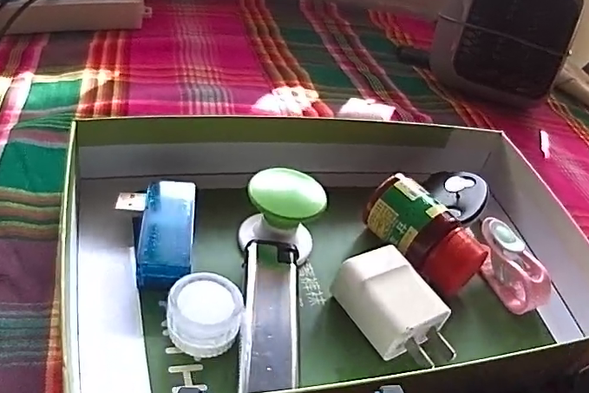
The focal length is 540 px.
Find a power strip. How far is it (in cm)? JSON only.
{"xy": [106, 1], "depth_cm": 36.5}
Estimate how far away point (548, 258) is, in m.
0.269
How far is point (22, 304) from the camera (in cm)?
19.5
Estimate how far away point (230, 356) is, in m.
0.197
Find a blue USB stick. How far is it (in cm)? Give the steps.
Pixel: (168, 212)
Opposite edges: (138, 233), (192, 237)
Apparent span = sqrt((192 - 138)**2 + (237 - 233)**2) = 54 px
Physical span ~ 2.2 cm
Distance = focal length * physical span / apparent span = 540 * 2.2 / 54 = 22.0 cm
